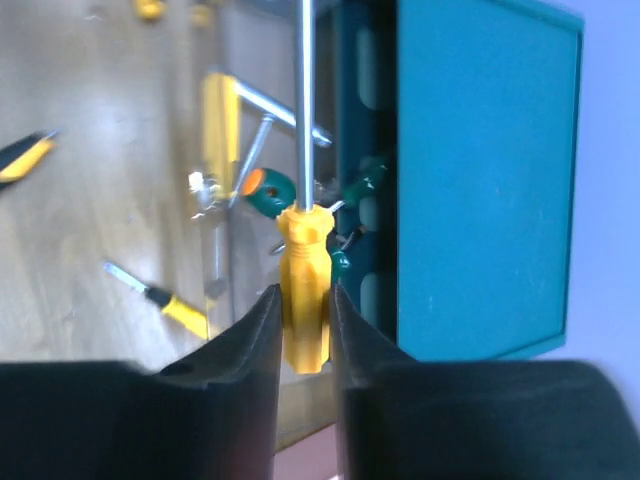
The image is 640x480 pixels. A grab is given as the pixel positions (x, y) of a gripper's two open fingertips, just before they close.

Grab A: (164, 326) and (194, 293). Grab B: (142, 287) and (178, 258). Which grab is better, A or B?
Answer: A

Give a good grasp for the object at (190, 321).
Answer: [[164, 324], [191, 291]]

